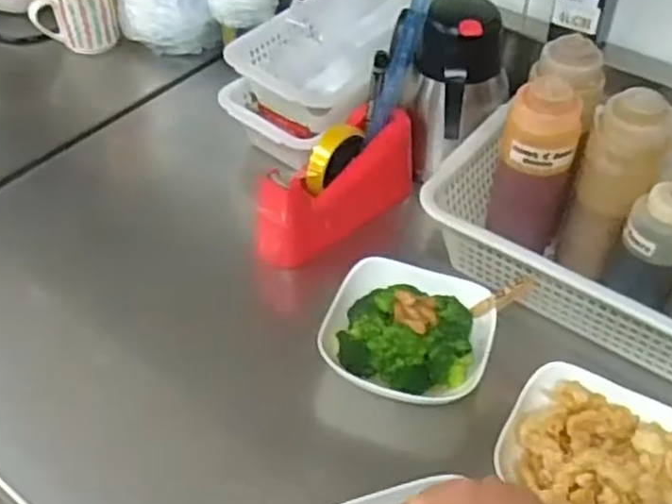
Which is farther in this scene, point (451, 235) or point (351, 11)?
point (351, 11)

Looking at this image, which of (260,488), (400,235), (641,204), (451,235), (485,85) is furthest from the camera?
(260,488)

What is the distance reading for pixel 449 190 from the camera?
739 millimetres

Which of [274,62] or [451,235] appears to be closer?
[451,235]

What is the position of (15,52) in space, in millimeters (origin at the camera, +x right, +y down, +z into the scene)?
(-535, -334, 1215)

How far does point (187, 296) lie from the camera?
102.4cm

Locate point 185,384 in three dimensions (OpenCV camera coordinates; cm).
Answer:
(-20.9, 18.5, 101.6)

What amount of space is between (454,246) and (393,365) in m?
0.15

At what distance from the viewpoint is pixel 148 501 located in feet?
3.19

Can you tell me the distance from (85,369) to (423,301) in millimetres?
517

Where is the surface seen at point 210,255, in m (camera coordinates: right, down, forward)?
(-0.179, 0.005, 1.036)

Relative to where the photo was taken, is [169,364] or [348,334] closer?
[348,334]

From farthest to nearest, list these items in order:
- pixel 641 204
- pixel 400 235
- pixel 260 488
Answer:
1. pixel 260 488
2. pixel 400 235
3. pixel 641 204

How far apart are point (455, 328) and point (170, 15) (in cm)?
62.6

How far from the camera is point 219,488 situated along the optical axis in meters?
1.02

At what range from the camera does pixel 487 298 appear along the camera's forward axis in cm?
69.0

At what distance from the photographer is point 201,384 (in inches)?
40.22

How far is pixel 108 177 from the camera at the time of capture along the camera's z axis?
972mm

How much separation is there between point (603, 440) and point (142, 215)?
2.175ft

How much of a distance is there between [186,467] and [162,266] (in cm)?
27.8

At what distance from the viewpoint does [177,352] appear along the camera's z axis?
1.01m

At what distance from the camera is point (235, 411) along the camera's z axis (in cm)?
102.9

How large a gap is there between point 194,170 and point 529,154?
0.54 meters
